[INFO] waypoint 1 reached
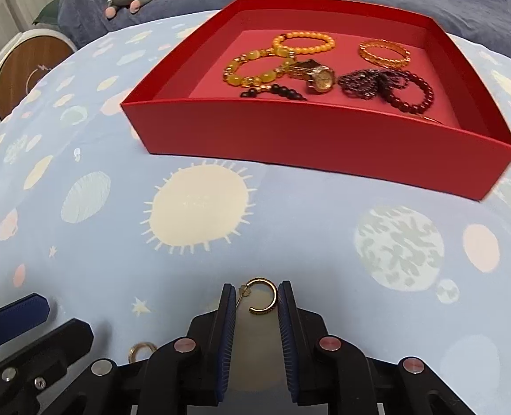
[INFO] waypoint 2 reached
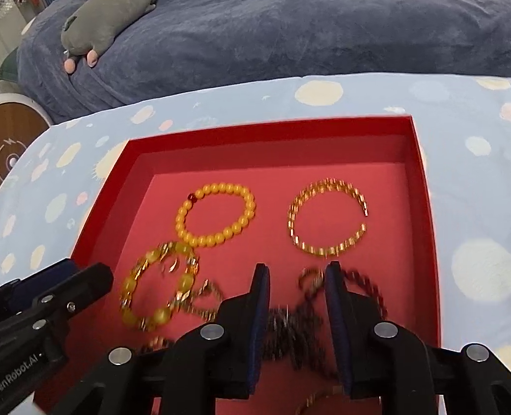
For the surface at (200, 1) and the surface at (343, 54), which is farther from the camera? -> the surface at (200, 1)
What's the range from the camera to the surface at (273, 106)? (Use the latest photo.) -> about 304 mm
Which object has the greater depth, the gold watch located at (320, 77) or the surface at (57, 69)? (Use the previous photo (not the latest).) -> the surface at (57, 69)
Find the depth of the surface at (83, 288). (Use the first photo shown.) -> about 138 mm
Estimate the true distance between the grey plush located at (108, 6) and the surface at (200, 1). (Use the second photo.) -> about 345 mm
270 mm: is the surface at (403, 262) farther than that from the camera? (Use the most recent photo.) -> no
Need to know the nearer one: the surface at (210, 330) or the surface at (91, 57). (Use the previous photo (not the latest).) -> the surface at (210, 330)
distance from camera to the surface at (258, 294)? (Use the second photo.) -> about 98 mm
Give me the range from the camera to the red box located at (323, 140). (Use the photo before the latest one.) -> about 140 mm
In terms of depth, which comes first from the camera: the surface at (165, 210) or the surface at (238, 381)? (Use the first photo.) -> the surface at (238, 381)
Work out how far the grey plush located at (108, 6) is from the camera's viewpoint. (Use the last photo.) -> about 820 mm
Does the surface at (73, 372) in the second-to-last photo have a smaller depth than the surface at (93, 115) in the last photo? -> yes
